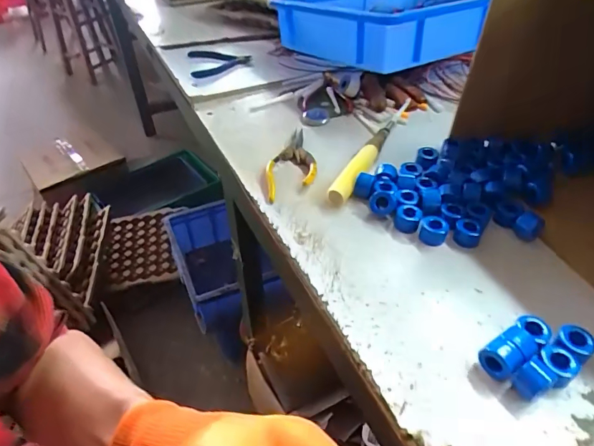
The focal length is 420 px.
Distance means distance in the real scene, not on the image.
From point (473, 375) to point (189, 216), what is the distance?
1.065m

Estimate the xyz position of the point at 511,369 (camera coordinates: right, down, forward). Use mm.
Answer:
(161, 110, 319)

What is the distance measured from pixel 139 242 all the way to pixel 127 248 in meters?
0.042

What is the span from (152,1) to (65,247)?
94.6 cm

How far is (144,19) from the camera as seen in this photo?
5.158 feet

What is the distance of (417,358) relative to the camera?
348 mm

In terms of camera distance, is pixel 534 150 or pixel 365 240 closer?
pixel 365 240

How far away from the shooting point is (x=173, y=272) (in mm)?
1302

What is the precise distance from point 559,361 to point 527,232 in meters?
0.162

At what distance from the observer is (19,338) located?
1.111 feet

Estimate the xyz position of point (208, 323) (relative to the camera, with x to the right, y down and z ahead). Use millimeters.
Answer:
(-215, 243, 1024)

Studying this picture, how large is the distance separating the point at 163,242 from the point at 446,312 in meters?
1.183

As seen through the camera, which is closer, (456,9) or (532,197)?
(532,197)

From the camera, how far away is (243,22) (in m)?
1.323

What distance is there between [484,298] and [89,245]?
48.32 inches

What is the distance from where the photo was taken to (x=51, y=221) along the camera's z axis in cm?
148.5

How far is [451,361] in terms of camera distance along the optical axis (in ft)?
1.125

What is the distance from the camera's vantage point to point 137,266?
133.1 cm

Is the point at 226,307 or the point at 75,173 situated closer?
the point at 226,307

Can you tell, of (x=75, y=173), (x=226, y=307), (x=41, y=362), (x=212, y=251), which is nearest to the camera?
(x=41, y=362)

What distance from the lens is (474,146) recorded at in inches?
22.39

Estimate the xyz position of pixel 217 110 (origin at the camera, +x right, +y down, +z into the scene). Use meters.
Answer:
(-0.139, -0.198, 0.739)

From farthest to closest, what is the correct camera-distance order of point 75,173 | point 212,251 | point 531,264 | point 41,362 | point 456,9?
point 75,173 > point 212,251 > point 456,9 > point 531,264 > point 41,362
